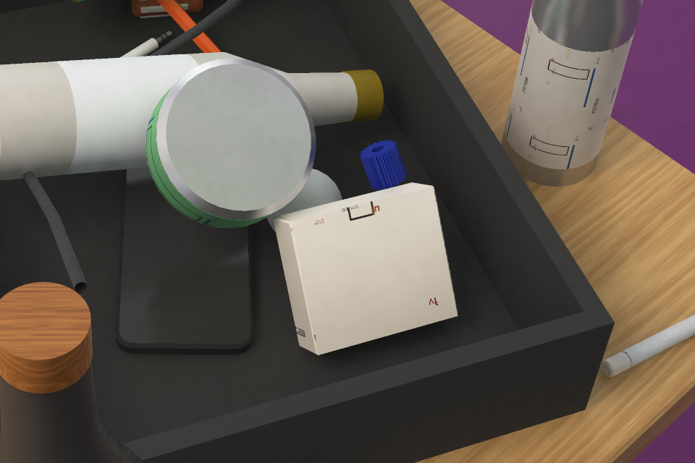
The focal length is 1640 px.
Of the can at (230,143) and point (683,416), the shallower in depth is the can at (230,143).
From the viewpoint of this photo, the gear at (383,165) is 87.5 cm away.
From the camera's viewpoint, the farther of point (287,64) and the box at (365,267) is point (287,64).
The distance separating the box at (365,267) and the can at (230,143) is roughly 9.5 cm.
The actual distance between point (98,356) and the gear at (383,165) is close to 18.1 cm.
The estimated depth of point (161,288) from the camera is 87.8 cm.
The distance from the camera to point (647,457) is 197.3 cm.
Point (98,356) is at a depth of 85.5 cm.
